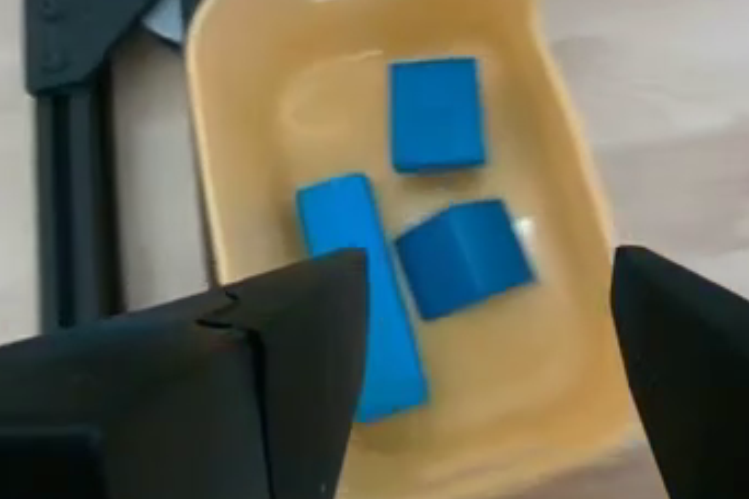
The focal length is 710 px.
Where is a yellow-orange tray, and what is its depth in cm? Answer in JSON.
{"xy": [233, 86], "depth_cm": 22.7}
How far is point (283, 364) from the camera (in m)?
0.070
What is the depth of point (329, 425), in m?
0.082
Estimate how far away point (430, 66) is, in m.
0.245
